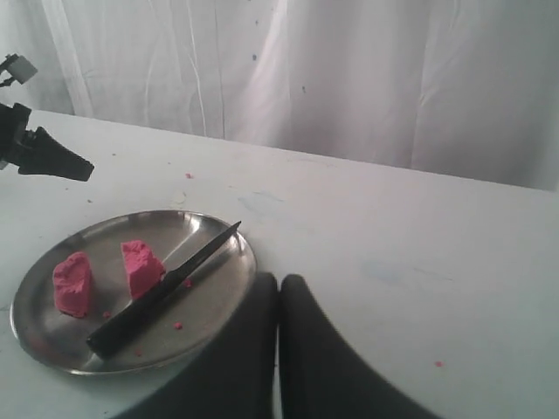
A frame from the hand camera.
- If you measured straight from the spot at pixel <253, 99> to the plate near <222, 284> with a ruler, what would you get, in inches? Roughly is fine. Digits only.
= 17
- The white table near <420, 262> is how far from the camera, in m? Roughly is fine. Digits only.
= 0.51
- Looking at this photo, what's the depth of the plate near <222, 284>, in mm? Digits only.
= 483
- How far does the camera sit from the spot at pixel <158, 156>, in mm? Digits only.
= 770
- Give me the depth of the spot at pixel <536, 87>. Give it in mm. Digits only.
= 629
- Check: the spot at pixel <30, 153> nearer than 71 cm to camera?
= yes
